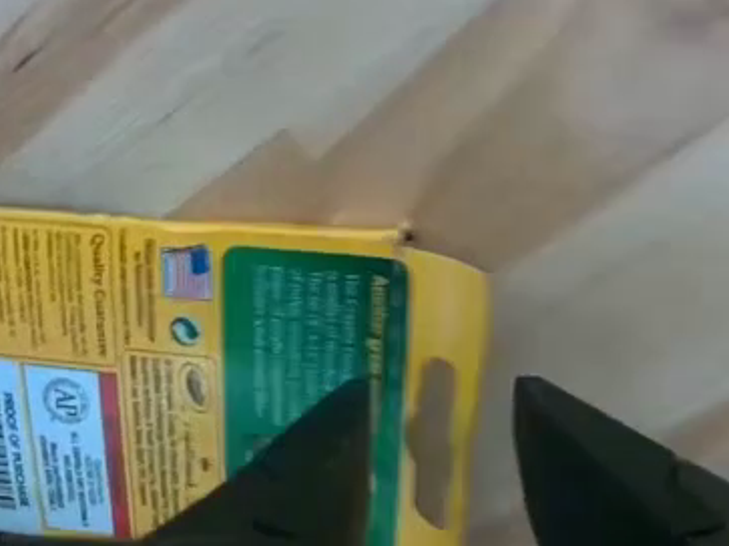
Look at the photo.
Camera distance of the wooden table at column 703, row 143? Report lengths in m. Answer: 0.111 metres or so.
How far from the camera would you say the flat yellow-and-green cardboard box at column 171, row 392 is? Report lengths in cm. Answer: Close to 13.2 centimetres.
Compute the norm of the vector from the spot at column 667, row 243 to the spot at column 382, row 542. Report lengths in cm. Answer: Estimated: 8.0 centimetres.
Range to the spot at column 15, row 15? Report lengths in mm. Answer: Roughly 128 millimetres from the viewpoint.
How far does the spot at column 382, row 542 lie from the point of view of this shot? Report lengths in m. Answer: The depth is 0.130 metres.
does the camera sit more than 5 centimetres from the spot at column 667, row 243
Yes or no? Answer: yes
